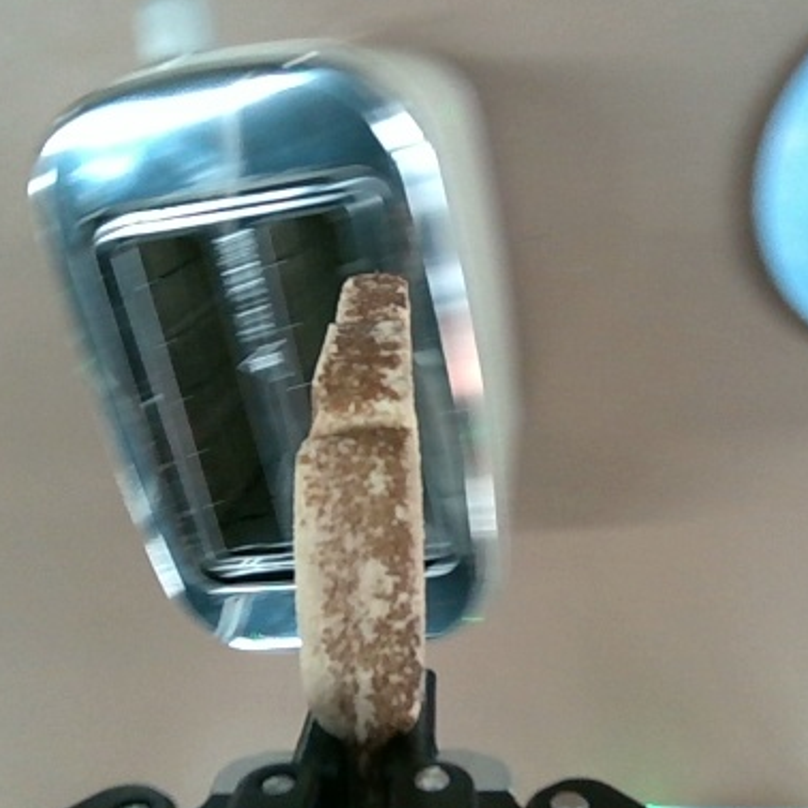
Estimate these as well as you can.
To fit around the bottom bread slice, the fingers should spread 0.020 meters.
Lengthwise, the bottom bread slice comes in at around 0.050 meters.
